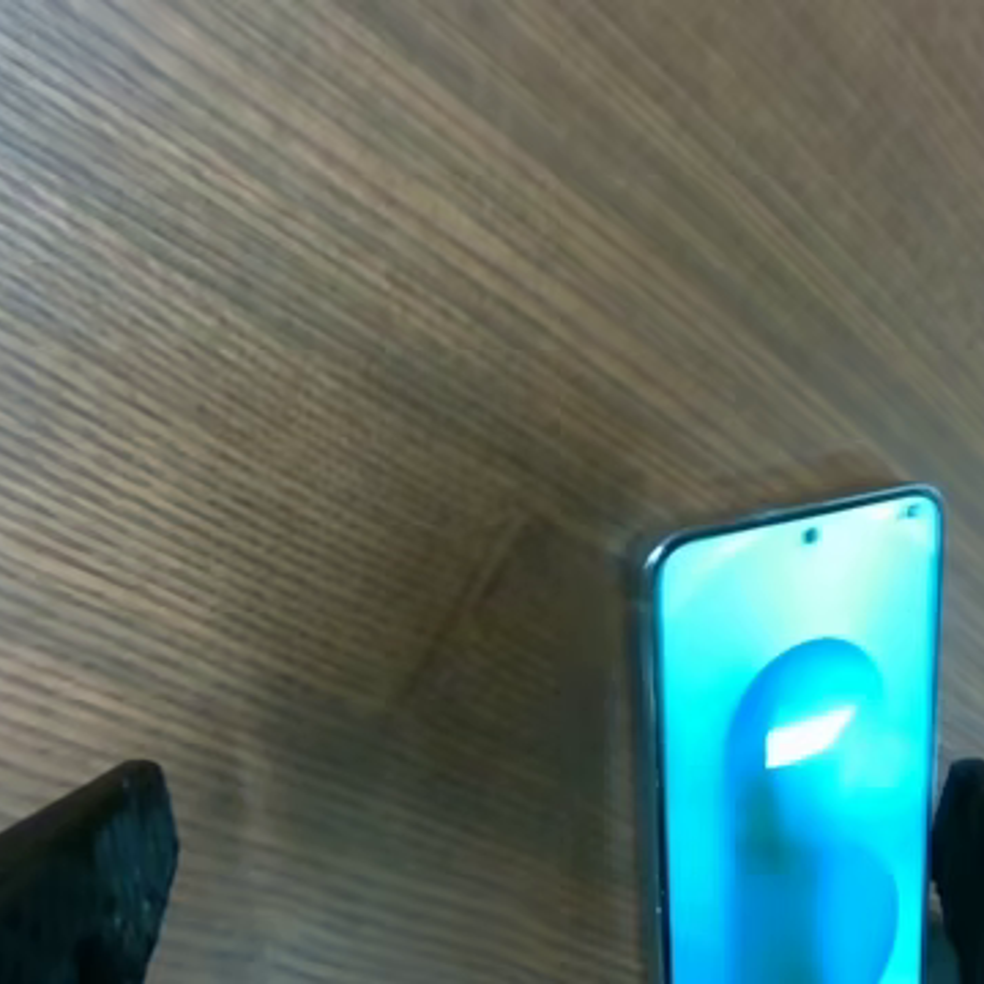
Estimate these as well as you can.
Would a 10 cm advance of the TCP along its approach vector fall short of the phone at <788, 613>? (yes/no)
no
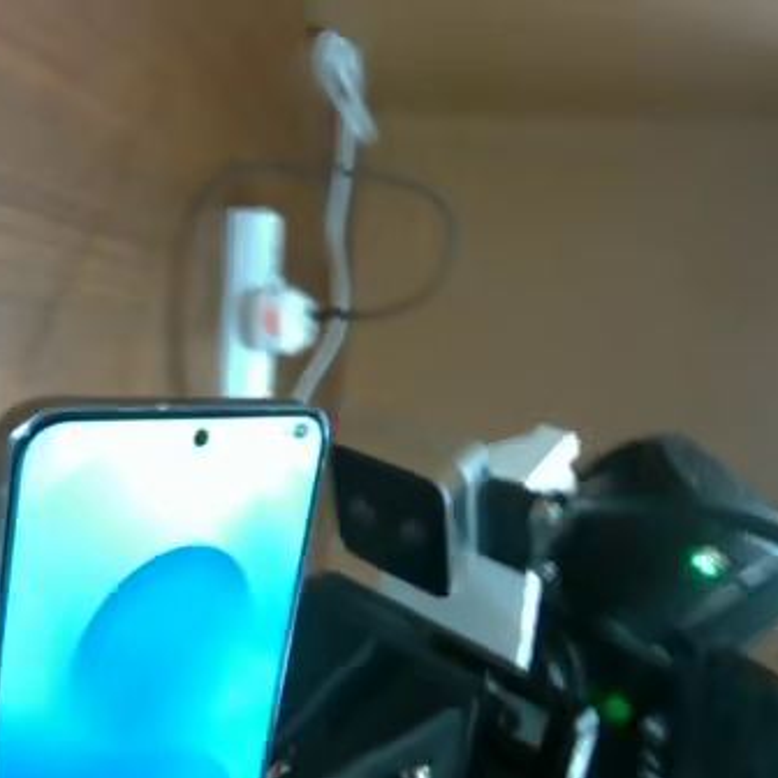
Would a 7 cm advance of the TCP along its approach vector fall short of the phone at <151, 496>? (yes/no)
no
